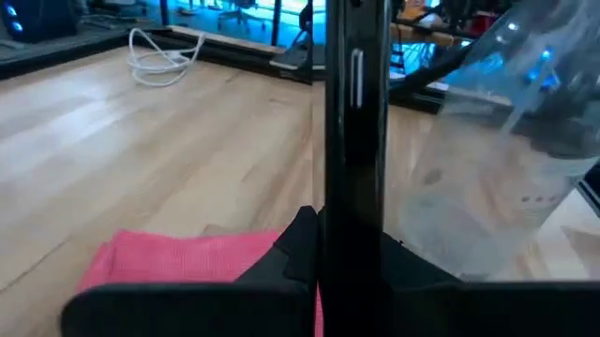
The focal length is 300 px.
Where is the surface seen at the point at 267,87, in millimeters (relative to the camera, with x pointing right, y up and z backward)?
(-58, 141, -506)

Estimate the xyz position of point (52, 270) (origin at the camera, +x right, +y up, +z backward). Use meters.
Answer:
(-0.170, -0.066, -0.203)

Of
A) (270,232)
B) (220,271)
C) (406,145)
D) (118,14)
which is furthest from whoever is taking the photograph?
(118,14)

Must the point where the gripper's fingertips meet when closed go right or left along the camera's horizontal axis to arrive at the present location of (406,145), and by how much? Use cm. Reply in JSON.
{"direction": "right", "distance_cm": 13.0}

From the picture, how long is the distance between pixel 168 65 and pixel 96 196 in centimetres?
34.0

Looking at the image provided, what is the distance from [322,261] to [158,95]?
17.24 inches

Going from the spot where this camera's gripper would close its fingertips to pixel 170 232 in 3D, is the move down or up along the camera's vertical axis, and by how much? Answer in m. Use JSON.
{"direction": "down", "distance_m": 0.029}

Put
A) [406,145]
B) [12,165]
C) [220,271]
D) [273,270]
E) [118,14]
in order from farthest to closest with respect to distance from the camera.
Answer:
[118,14] > [406,145] > [12,165] > [220,271] > [273,270]

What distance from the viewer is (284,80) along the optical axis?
543 mm

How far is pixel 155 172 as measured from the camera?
29.6cm

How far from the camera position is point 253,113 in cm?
42.4

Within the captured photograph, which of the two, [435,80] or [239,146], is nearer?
[239,146]

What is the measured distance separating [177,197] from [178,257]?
101mm

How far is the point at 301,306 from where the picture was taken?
0.122 ft

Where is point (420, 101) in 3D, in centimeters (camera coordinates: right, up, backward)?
(19.2, 11.5, -49.2)

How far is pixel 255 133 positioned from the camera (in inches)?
15.05

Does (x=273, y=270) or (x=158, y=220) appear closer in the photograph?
(x=273, y=270)

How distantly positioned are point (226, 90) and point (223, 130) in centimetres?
12.8

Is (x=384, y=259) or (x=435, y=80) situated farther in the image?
(x=435, y=80)

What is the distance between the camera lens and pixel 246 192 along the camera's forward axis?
0.291m

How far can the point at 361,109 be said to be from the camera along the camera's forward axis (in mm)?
61

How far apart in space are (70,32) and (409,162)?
4.105m

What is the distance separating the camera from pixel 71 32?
3.192 meters

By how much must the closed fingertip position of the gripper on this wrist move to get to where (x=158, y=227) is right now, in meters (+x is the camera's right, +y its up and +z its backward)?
(-0.125, -0.026, -0.133)

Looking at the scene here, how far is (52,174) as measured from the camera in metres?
0.275

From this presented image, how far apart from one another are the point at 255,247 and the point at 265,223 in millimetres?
53

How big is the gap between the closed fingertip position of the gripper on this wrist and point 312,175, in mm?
219
